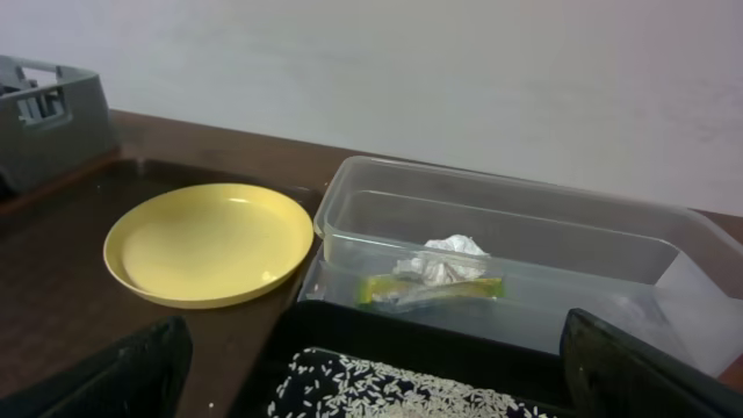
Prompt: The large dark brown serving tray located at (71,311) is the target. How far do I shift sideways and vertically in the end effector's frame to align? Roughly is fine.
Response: It's 23 cm left and 12 cm down.

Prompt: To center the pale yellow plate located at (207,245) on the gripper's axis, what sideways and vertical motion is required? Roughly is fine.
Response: Move 16 cm left and 11 cm down.

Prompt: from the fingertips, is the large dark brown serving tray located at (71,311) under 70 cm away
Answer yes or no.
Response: yes

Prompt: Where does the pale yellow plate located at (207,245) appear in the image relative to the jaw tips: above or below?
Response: The pale yellow plate located at (207,245) appears above the jaw tips in the image.

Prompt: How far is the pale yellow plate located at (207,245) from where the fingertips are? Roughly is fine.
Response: About 31 cm straight-line.

